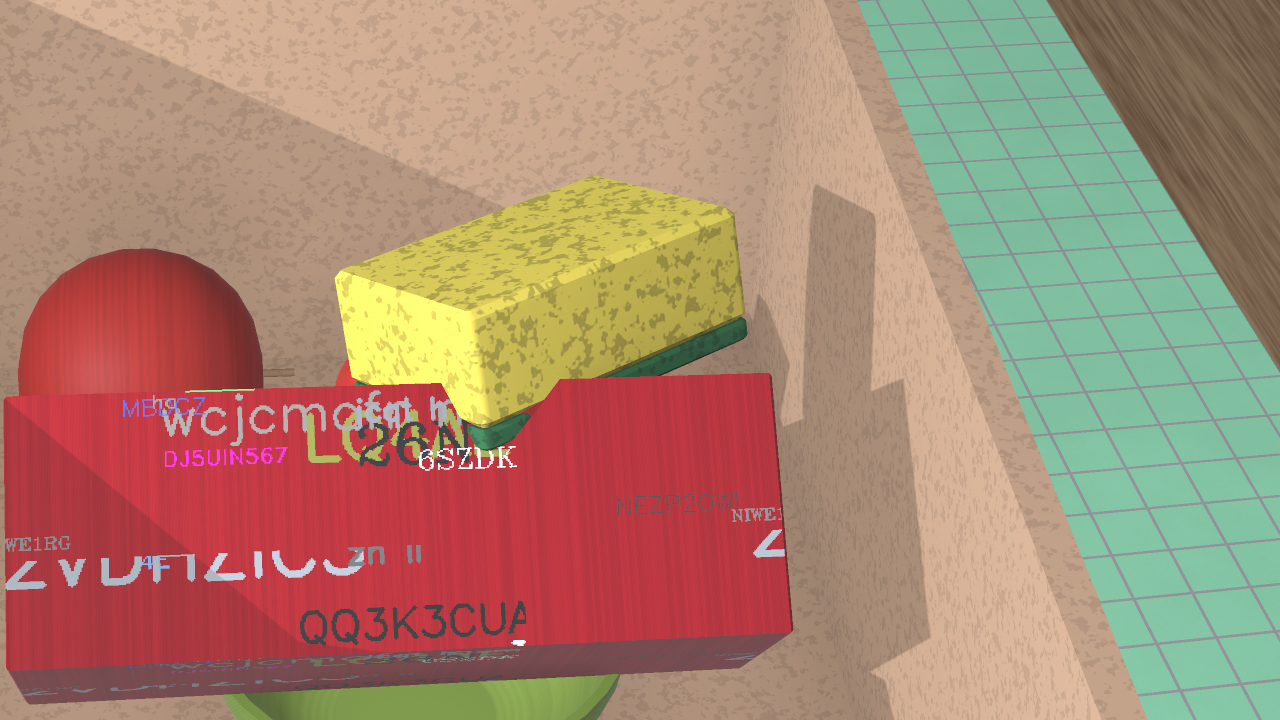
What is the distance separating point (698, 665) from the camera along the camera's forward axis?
28.27 inches

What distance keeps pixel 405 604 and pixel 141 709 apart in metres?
0.152

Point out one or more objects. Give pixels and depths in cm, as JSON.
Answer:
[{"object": "box", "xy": [387, 537], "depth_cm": 65.4}]

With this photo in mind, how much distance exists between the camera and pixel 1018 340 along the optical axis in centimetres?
94.3

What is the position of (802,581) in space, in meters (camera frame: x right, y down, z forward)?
(0.053, 0.072, 0.831)

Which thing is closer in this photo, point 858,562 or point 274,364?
point 858,562

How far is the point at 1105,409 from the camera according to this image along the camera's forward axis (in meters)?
0.916

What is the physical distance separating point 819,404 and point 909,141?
11.4 centimetres

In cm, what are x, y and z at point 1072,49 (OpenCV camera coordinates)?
(18.7, -13.4, 110.5)

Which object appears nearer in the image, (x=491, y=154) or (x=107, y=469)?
(x=107, y=469)

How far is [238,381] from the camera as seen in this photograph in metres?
0.798

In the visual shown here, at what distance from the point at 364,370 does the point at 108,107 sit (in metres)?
0.180

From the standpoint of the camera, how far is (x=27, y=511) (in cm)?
64.2

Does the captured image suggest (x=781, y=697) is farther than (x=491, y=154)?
No

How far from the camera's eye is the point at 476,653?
26.02 inches

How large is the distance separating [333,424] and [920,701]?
182 millimetres

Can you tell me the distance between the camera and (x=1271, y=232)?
2059 mm

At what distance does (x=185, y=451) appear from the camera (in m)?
0.652
